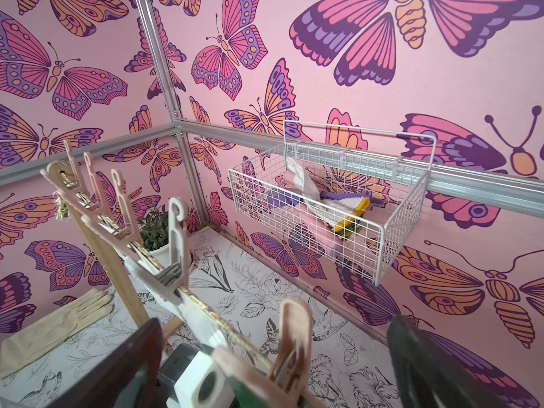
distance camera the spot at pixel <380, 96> The depth is 13.9 in.
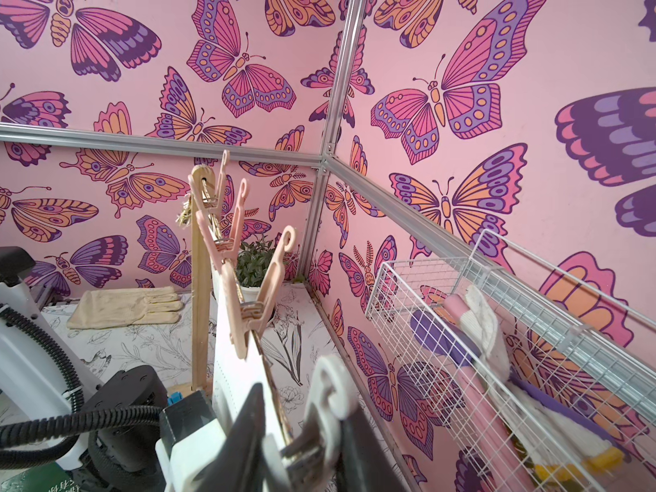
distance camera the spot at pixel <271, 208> The depth is 33.0 in.
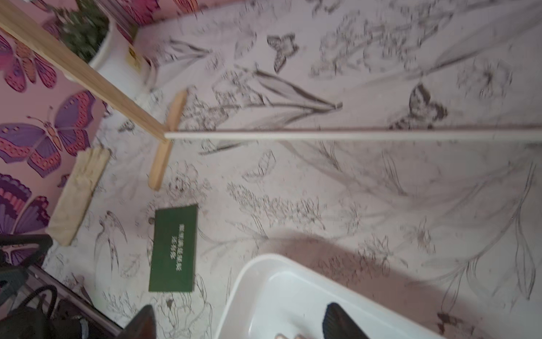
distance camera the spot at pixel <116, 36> The depth is 20.2 in.
